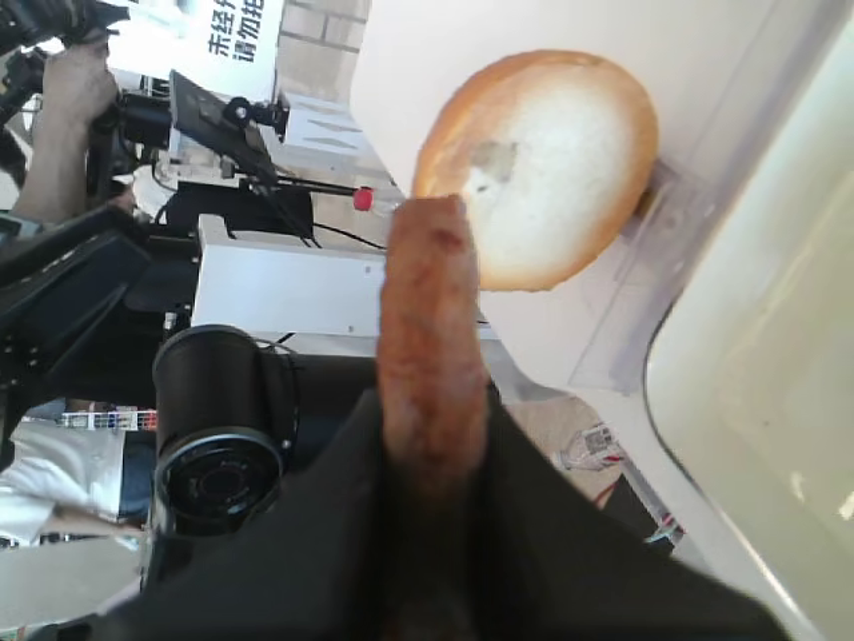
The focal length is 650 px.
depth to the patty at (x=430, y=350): 90 millimeters
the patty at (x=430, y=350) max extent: 47 millimeters
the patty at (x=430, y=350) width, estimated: 14 millimeters
